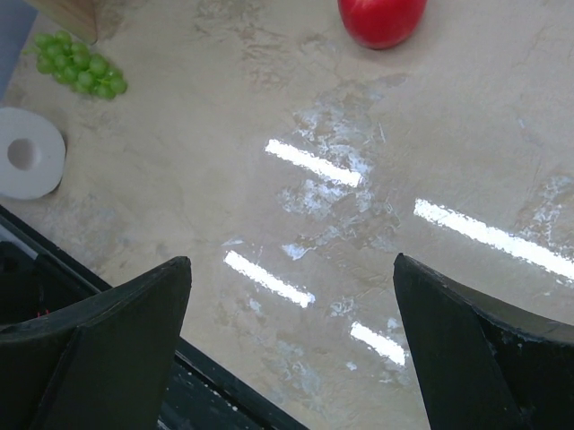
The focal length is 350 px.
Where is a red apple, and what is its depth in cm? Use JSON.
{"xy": [379, 24], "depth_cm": 29.6}
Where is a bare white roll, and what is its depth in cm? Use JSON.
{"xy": [32, 148], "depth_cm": 44.0}
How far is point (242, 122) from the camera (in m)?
0.386
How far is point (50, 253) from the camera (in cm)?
46.5
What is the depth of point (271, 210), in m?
0.362
